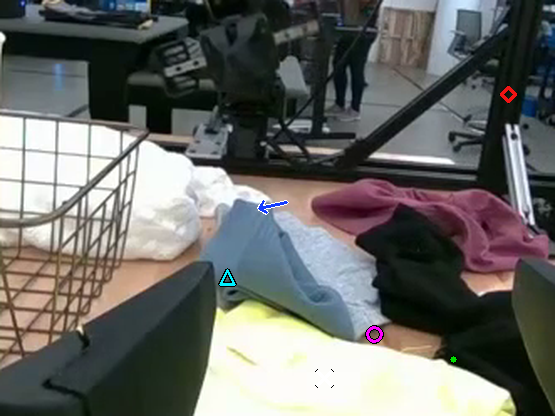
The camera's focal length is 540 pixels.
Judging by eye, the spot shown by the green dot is 36.3 centimeters from the camera.
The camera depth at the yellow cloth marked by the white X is 30.4 centimeters.
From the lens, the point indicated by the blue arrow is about 42.1 centimeters away.
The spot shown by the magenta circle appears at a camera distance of 42.7 centimeters.
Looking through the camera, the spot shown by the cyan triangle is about 41.1 centimeters away.
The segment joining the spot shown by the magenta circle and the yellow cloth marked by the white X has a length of 13.3 centimeters.
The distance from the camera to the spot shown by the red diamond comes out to 72.8 centimeters.
